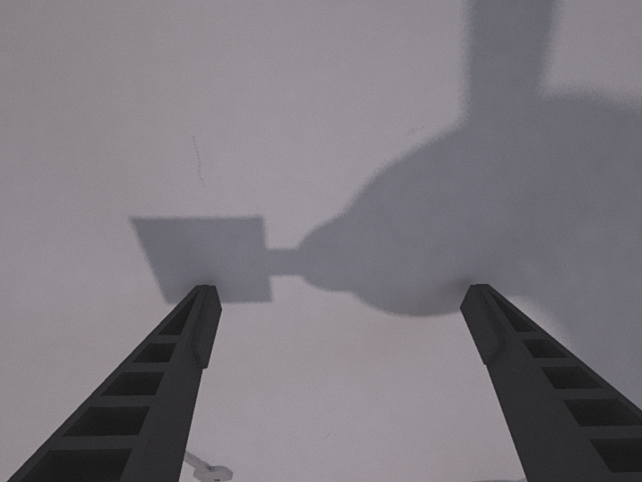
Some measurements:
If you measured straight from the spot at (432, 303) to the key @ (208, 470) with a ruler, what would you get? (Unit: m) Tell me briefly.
The distance from the spot at (432, 303) to the key @ (208, 470) is 0.180 metres.

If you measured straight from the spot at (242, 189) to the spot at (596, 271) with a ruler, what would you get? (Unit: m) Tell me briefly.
The distance from the spot at (242, 189) to the spot at (596, 271) is 0.108 metres.

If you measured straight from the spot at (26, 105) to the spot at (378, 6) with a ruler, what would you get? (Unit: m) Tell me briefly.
The distance from the spot at (26, 105) to the spot at (378, 6) is 0.068 metres.

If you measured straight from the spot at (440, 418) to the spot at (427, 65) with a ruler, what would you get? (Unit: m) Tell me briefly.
The distance from the spot at (440, 418) to the spot at (427, 65) is 0.168 metres.

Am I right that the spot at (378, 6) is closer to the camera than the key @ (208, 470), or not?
yes

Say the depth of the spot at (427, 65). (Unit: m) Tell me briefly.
The camera is separated from the spot at (427, 65) by 0.061 metres.

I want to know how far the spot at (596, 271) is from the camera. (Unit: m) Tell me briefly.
Looking through the camera, the spot at (596, 271) is about 0.100 metres away.

